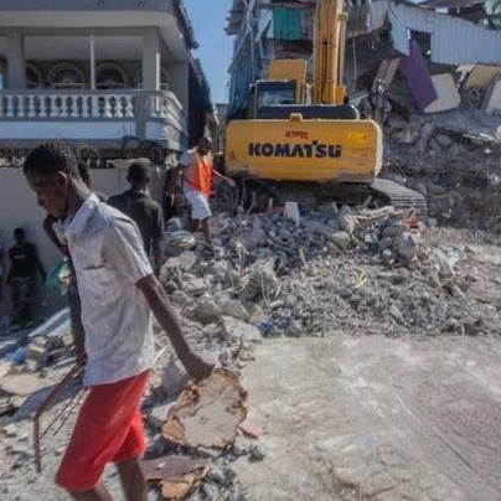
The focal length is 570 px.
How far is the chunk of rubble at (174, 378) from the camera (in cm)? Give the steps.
Edge pixels: (173, 359), (173, 397)
Actual size ≈ 24.8 cm
Apparent size = 397 − 359 = 38 px
Distance = focal length × actual size ÷ apparent size = 570 × 24.8 ÷ 38 = 372.0 cm
